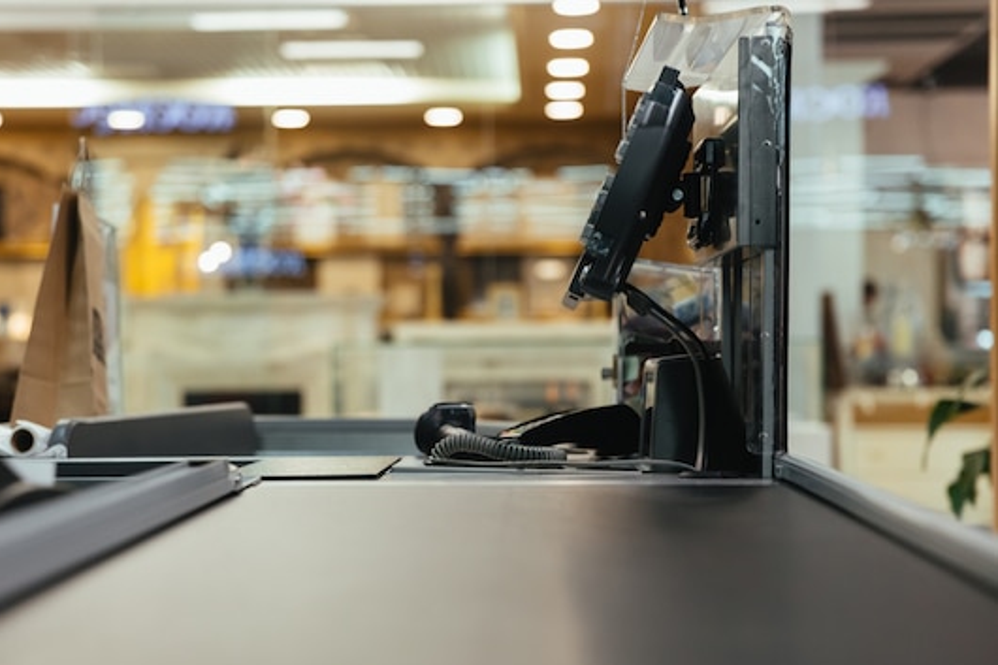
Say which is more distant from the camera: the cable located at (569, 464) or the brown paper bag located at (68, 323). the brown paper bag
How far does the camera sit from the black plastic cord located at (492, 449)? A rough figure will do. 1.8 m
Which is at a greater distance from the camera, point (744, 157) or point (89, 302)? point (89, 302)
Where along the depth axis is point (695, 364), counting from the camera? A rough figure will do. 1.8 m
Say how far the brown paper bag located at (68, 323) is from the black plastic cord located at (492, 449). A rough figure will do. 0.7 m
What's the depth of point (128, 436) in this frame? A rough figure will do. 1.9 m
